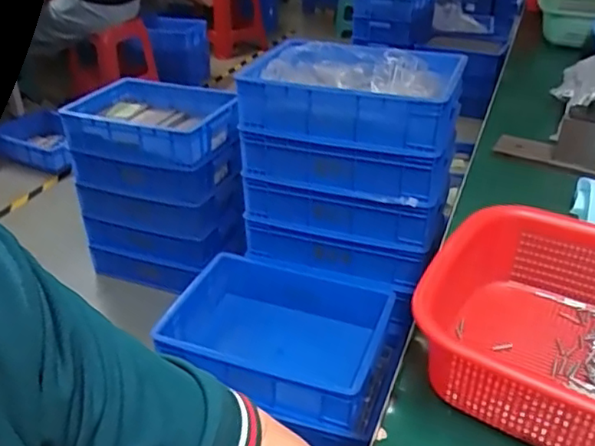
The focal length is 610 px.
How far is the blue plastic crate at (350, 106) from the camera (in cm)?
123.9
